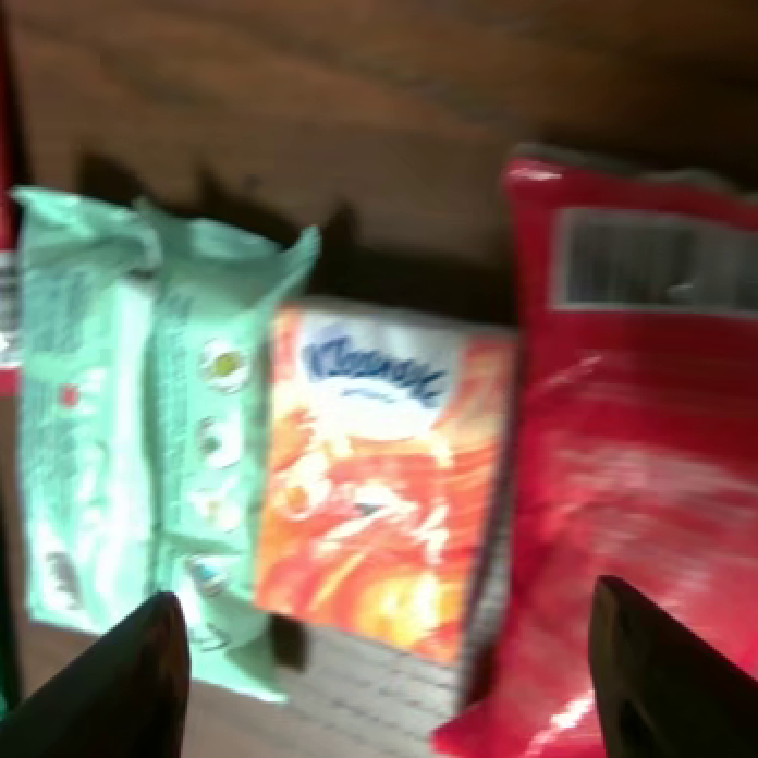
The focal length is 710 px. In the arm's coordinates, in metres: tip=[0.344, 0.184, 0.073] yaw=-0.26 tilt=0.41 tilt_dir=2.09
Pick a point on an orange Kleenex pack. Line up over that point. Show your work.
Orange Kleenex pack: pixel (390, 377)
Going straight down, the gripper lands at: (448, 523)
Error right in the picture: about -0.012 m
Error up in the picture: about 0.030 m
Picture right, in the arm's axes = (cos(yaw), sin(yaw)) = (cos(-0.26), sin(-0.26)) = (0.966, -0.257)
Picture up, in the arm's axes = (-sin(yaw), cos(yaw)) = (0.257, 0.966)
Move = error right * picture right + error up * picture up = -0.012 * (0.966, -0.257) + 0.030 * (0.257, 0.966) = (-0.004, 0.032) m
Target = tip + move = (0.344, 0.184) + (-0.004, 0.032) = (0.340, 0.216) m
Distance to move = sqrt((-0.004)^2 + 0.032^2) = 0.032 m
Lined up already (within 0.02 m)? 0.032 >= 0.02, so no
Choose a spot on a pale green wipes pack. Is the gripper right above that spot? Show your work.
Pale green wipes pack: pixel (231, 273)
Going straight down, the gripper lands at: (448, 523)
Error right in the picture: about -0.053 m
Error up in the picture: about 0.051 m
Picture right, in the arm's axes = (cos(yaw), sin(yaw)) = (cos(-0.26), sin(-0.26)) = (0.966, -0.257)
Picture up, in the arm's axes = (-sin(yaw), cos(yaw)) = (0.257, 0.966)
Move = error right * picture right + error up * picture up = -0.053 * (0.966, -0.257) + 0.051 * (0.257, 0.966) = (-0.038, 0.063) m
Target = tip + move = (0.344, 0.184) + (-0.038, 0.063) = (0.306, 0.247) m
Distance to move = sqrt((-0.038)^2 + 0.063^2) = 0.074 m
Lined up (within 0.02 m)? 0.074 >= 0.02, so no
